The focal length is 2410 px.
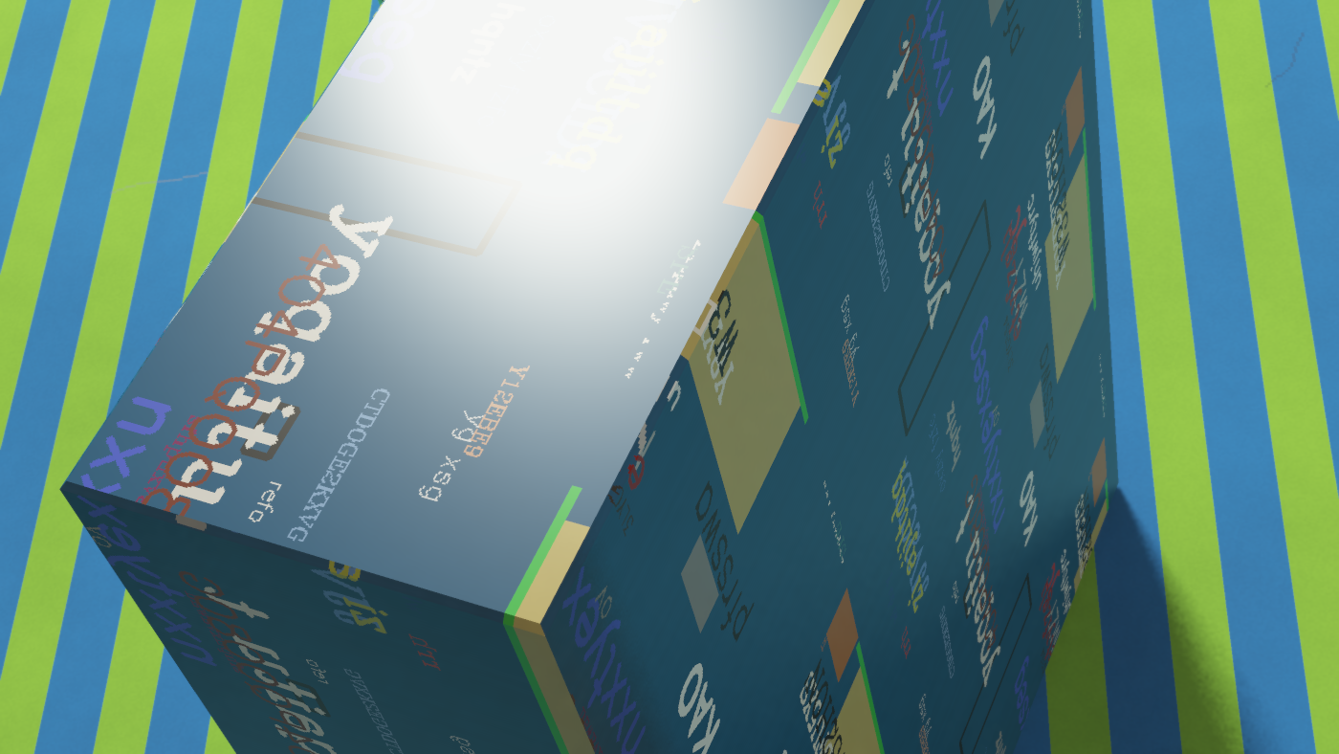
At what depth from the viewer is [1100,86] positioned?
0.540 meters

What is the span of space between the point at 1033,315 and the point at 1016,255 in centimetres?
2.1

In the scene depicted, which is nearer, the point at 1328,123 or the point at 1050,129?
the point at 1050,129

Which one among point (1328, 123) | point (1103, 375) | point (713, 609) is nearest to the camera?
point (713, 609)

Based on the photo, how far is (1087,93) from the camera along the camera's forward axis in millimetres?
383

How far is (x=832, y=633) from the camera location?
325 millimetres

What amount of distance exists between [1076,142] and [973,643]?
0.084 meters

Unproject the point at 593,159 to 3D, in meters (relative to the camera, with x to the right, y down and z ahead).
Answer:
(-0.009, -0.025, 0.274)

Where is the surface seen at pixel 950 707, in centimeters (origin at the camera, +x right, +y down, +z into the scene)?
(4.6, 5.4, 39.3)

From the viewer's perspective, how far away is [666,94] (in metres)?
0.278

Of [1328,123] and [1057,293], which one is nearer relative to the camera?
[1057,293]

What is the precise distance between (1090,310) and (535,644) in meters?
0.203

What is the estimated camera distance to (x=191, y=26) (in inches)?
23.90

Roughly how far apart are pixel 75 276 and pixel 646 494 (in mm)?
339

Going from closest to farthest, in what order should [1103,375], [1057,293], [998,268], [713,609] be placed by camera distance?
1. [713,609]
2. [998,268]
3. [1057,293]
4. [1103,375]

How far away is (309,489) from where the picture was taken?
0.253 meters

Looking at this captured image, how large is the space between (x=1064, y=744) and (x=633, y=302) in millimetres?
213

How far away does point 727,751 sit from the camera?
0.296 m

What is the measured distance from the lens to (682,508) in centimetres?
26.4

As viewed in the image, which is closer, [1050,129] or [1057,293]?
[1050,129]

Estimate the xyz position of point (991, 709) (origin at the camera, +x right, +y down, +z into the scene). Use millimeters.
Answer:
(56, 58, 420)

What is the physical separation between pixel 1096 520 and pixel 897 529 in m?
0.133

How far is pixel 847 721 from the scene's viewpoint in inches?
13.43
